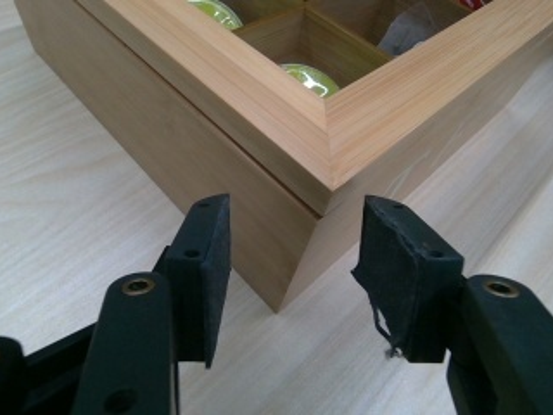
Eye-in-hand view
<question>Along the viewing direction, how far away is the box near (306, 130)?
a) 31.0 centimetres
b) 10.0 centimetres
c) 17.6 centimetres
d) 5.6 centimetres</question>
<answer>b) 10.0 centimetres</answer>
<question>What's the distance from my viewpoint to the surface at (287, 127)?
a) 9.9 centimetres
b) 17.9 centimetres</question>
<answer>a) 9.9 centimetres</answer>
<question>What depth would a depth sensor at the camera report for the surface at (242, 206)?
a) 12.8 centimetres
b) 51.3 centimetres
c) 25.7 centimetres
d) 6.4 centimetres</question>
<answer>a) 12.8 centimetres</answer>
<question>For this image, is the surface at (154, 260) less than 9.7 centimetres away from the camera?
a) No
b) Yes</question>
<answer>a) No</answer>
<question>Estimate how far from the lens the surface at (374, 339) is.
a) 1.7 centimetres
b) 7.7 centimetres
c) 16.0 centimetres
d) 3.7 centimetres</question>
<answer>c) 16.0 centimetres</answer>
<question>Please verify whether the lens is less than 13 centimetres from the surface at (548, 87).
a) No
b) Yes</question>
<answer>a) No</answer>
